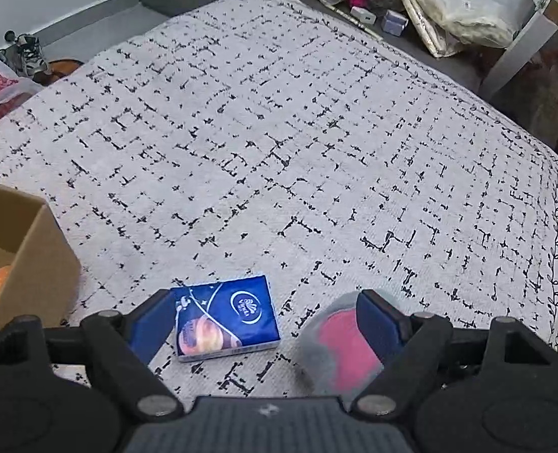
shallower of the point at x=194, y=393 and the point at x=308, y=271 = the point at x=194, y=393
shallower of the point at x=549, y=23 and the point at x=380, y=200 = the point at x=380, y=200
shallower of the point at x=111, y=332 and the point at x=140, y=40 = the point at x=111, y=332
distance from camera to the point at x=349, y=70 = 19 in
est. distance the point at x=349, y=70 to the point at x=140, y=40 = 12 in
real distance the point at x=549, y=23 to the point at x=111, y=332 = 26 in
